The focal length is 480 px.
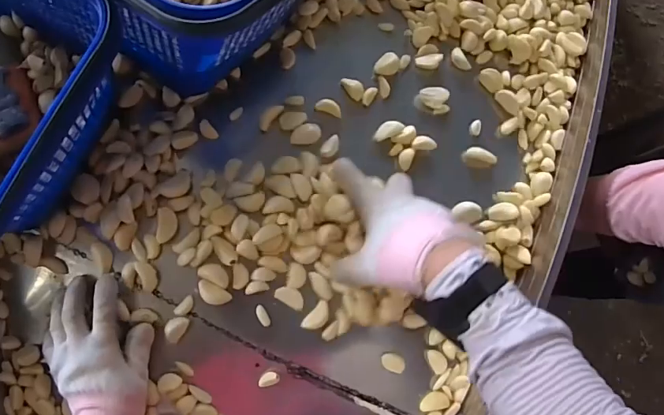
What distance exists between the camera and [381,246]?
16.28 inches

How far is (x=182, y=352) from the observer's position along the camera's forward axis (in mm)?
447

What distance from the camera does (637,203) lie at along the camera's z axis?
18.32 inches

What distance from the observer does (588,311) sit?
1.465m

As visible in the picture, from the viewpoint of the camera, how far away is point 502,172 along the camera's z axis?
549 mm

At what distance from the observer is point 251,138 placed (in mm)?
499

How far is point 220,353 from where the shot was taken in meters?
0.453

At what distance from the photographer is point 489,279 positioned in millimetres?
351

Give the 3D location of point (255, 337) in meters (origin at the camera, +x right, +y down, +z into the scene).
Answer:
(-0.075, 0.128, 0.460)

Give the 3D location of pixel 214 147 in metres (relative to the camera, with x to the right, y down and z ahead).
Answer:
(-0.119, -0.063, 0.488)

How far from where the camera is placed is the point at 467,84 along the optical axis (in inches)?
21.65

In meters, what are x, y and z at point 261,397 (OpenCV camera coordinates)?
(-0.069, 0.191, 0.458)
